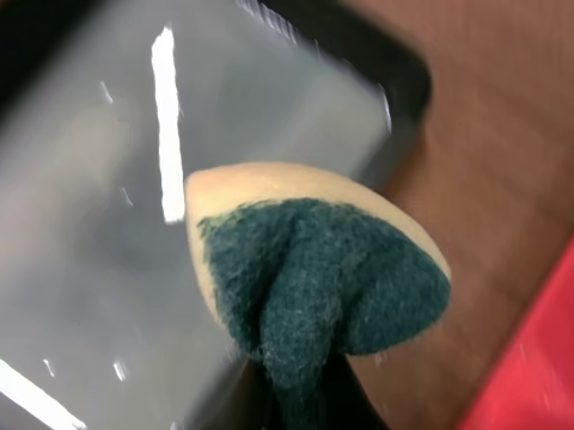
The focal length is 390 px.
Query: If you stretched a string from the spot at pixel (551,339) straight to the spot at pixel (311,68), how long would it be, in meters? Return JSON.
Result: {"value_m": 0.198}
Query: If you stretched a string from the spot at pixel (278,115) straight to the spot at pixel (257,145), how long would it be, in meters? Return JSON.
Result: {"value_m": 0.020}
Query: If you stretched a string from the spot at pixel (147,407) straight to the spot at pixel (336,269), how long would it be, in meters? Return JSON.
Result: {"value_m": 0.164}
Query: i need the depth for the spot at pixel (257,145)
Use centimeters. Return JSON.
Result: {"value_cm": 21.0}
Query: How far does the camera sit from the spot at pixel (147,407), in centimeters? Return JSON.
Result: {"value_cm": 19.4}
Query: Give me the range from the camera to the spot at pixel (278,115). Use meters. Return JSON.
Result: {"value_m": 0.213}
